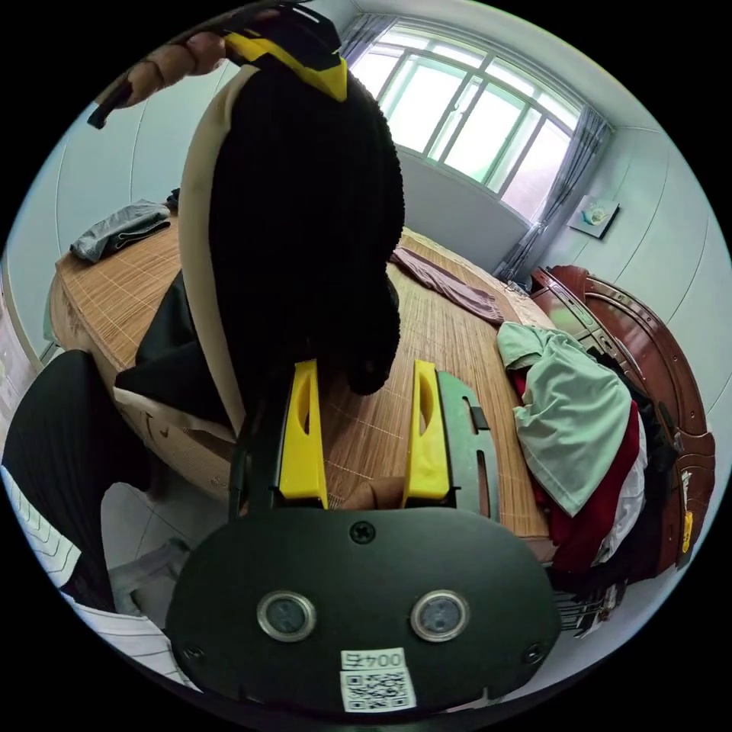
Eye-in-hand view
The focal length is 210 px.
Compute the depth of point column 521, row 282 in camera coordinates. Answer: 210.6 cm
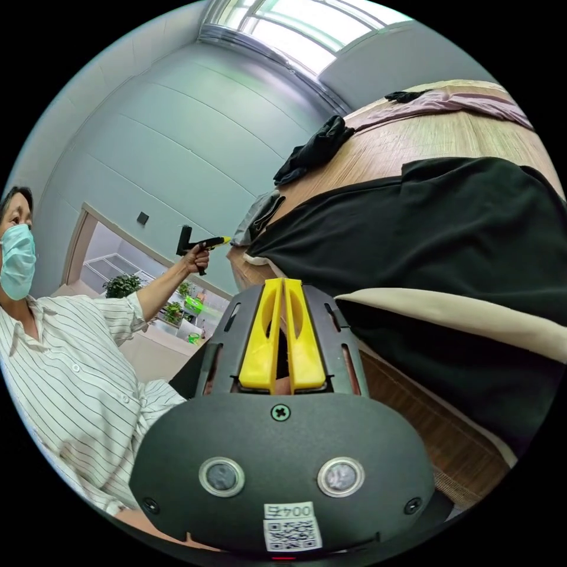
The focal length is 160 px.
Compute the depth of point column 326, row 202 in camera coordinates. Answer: 40.0 cm
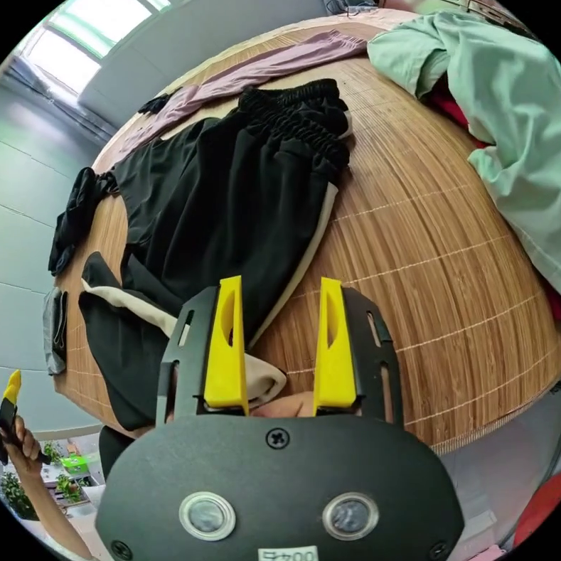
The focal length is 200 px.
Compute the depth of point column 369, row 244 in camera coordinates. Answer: 20.3 cm
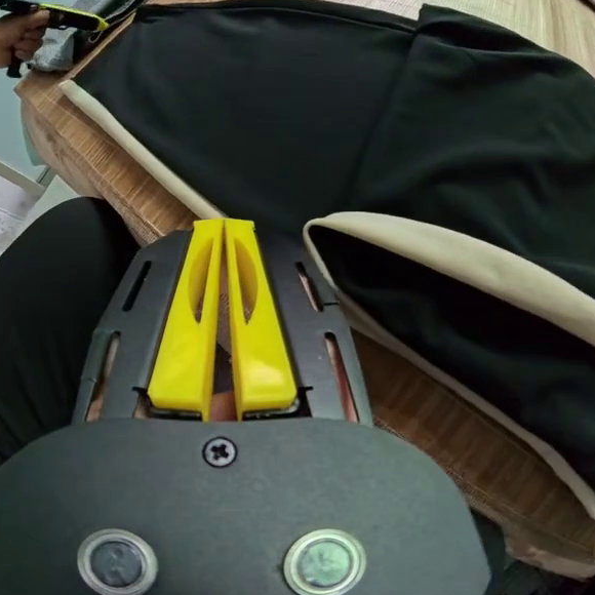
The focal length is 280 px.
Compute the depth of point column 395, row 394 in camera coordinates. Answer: 19.8 cm
